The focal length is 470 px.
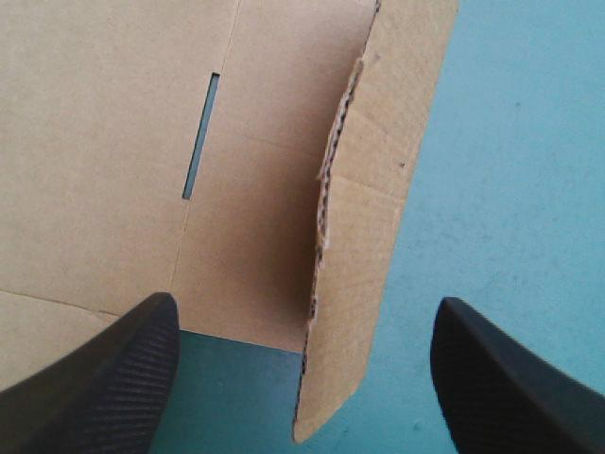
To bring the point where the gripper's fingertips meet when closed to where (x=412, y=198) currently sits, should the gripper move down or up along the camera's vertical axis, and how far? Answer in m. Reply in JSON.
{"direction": "up", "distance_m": 0.036}

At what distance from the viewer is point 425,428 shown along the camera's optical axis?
0.24 m

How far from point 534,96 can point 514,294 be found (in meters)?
0.10

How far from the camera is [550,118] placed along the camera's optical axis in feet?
0.78

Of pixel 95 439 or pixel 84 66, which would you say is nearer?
pixel 95 439

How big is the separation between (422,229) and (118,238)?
0.14 meters

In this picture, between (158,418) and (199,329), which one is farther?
(199,329)

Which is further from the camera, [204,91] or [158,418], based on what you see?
[204,91]

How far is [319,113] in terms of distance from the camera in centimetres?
22.4

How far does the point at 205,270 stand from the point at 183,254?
1.3cm

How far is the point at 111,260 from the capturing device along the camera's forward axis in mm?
215

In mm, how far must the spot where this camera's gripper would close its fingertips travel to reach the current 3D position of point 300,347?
112

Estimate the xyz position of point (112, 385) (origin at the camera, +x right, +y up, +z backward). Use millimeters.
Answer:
(-33, -32, -84)

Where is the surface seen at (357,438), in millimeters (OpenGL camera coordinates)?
(28, -116, -235)

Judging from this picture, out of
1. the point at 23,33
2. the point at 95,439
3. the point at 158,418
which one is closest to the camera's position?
the point at 95,439

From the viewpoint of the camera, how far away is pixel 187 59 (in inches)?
8.46

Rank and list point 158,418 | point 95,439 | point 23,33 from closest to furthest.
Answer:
point 95,439 < point 158,418 < point 23,33

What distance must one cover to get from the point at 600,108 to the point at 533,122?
1.47 inches

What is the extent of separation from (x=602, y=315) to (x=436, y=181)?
116 millimetres

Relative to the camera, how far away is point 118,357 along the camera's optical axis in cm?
8.6

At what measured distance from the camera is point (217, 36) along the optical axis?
216 mm

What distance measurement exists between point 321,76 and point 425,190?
0.08 meters

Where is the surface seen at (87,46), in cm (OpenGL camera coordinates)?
(-9.5, 7.0, -20.9)

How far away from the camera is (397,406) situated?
0.24m

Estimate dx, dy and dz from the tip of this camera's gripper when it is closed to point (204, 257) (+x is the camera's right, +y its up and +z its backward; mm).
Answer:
(-47, 7, -98)

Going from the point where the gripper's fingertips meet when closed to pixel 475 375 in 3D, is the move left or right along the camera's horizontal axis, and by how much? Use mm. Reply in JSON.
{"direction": "right", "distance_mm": 34}

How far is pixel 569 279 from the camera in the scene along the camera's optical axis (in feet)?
0.80
